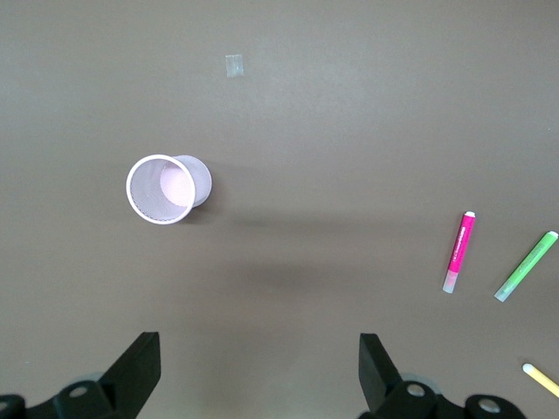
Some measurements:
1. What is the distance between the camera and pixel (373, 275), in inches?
21.3 inches
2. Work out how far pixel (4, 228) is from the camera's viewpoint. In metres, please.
0.553 metres
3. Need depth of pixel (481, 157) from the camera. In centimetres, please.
49.6 centimetres
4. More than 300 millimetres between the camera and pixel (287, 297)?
yes
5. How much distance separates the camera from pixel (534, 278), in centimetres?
53.1 centimetres
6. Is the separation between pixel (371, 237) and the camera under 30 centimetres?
no
